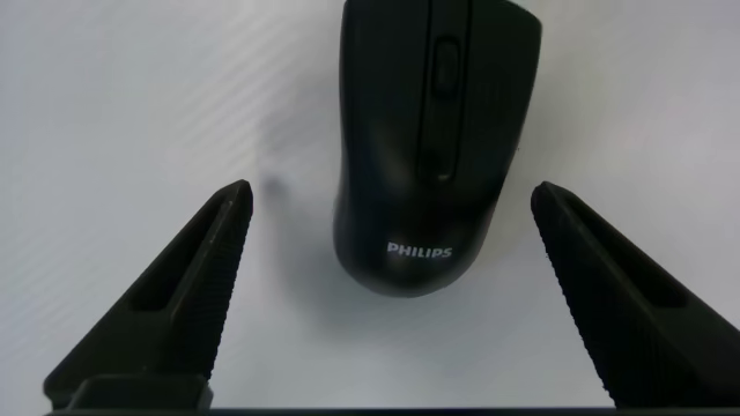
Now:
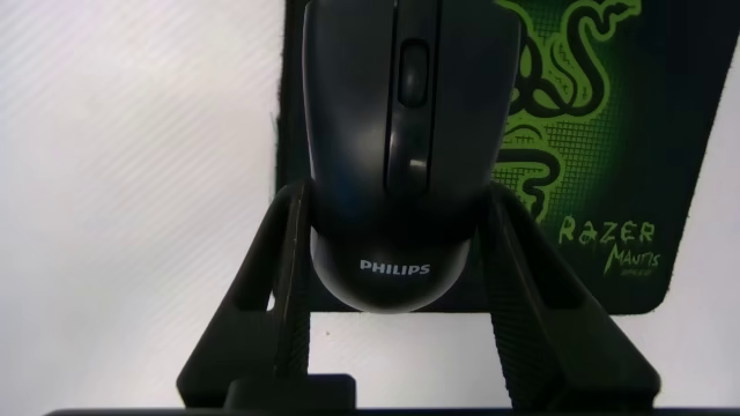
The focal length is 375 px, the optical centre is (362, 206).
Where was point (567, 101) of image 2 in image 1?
out of view
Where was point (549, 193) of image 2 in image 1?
out of view
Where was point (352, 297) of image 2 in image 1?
on the gripper
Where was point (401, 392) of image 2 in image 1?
out of view
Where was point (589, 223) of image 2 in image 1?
out of view
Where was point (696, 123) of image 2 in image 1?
out of view
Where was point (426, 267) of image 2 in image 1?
on the gripper
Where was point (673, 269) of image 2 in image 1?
out of view
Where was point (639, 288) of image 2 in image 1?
out of view
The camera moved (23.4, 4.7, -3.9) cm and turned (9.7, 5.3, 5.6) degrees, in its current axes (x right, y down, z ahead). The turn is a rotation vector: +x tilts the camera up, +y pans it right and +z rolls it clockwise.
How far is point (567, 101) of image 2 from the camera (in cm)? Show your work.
In image 1: out of view, so can't triangulate
Depth by eye ≈ 22.4 cm
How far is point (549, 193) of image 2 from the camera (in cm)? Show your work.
In image 1: out of view, so can't triangulate
Depth by eye ≈ 23.6 cm
